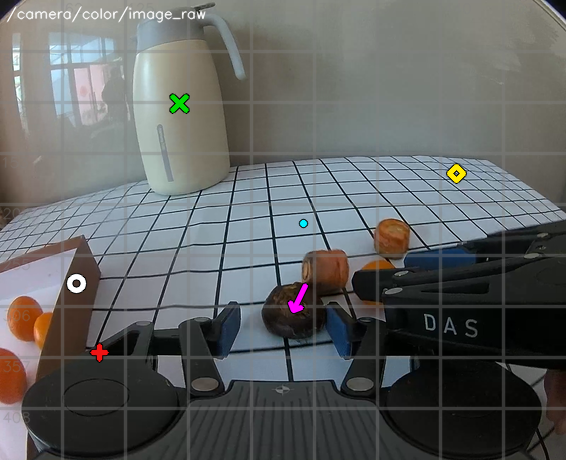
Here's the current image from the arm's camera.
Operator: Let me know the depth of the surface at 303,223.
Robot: around 10.6 inches
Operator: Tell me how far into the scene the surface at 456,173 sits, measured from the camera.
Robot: around 15.1 inches
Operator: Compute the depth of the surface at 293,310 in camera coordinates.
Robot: around 5.7 inches
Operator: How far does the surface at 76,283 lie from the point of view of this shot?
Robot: around 6.3 inches
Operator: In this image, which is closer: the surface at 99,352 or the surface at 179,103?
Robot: the surface at 99,352
